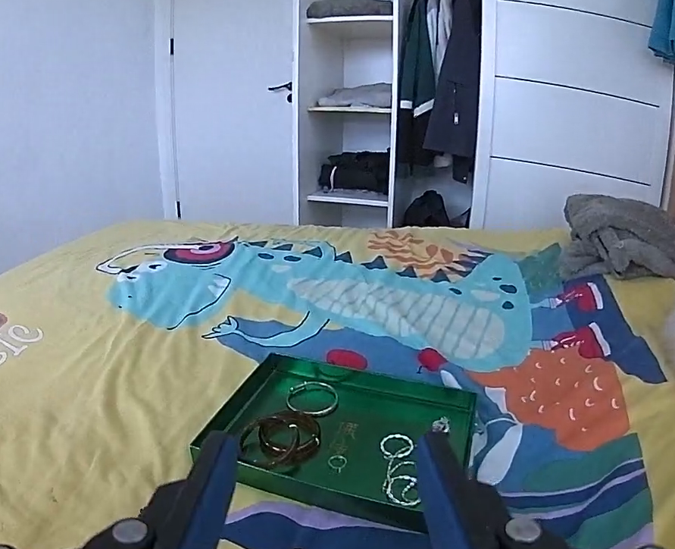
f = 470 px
point x=24, y=95/point x=548, y=450 closer to camera: Point x=548, y=450
far object point x=529, y=288 vs point x=631, y=475: Point x=529, y=288
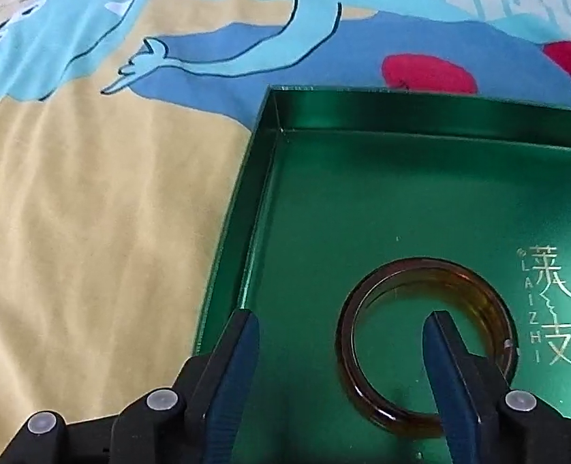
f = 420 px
point x=338, y=462/point x=9, y=54 closer to camera: Point x=338, y=462
far object point x=100, y=358 vs point x=336, y=41: Point x=336, y=41
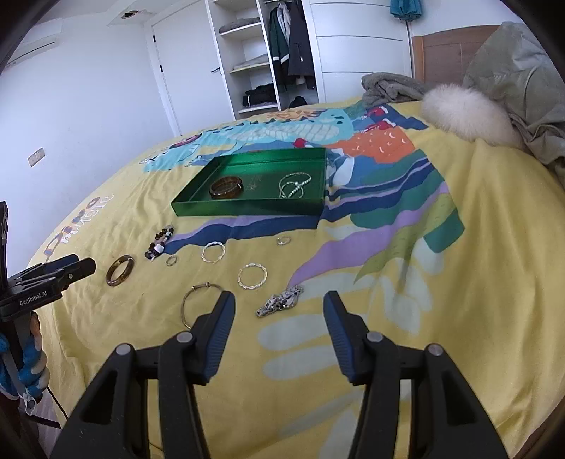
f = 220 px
point x=379, y=105/point x=217, y=292 closer to camera: Point x=217, y=292
far object point x=110, y=264 vs point x=421, y=203: Point x=110, y=264
